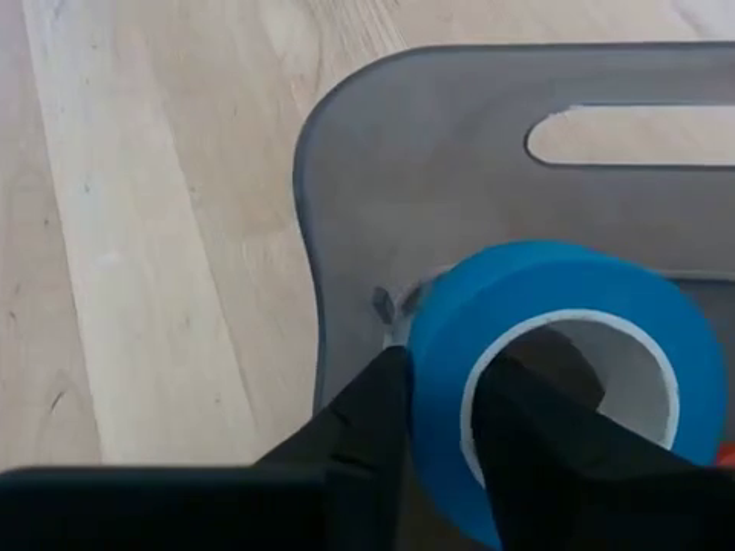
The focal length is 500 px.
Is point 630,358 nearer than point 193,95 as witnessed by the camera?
Yes

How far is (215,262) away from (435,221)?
7.5 cm

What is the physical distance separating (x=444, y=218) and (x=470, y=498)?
0.302ft

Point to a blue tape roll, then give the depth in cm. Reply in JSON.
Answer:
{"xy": [570, 306], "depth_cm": 9.0}

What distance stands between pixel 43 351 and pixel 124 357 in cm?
2.9

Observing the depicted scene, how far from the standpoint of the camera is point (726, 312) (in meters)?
0.14

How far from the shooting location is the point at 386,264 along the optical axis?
0.521 feet

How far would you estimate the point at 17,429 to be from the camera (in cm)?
15.7

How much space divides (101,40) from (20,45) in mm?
37

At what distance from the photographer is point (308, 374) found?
0.15 meters

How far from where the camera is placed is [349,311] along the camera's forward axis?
155mm

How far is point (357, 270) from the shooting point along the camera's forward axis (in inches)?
6.22

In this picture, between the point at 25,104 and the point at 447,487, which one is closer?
the point at 447,487

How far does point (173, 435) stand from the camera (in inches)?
5.91

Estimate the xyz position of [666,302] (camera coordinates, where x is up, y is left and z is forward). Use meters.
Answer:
(-0.005, -0.057, 0.091)

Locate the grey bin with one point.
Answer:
(401, 138)

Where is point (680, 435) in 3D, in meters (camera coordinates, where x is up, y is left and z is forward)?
(-0.032, -0.062, 0.095)

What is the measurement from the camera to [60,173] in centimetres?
19.0

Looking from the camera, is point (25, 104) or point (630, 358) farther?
point (25, 104)
